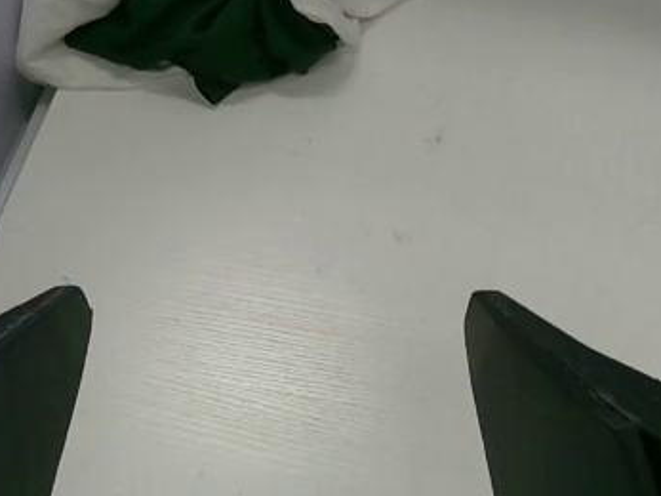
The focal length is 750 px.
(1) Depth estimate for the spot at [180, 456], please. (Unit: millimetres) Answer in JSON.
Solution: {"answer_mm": 433}
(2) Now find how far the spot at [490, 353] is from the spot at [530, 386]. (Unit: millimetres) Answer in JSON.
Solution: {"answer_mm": 25}
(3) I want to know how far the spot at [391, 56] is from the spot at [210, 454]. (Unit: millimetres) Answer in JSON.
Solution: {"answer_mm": 331}
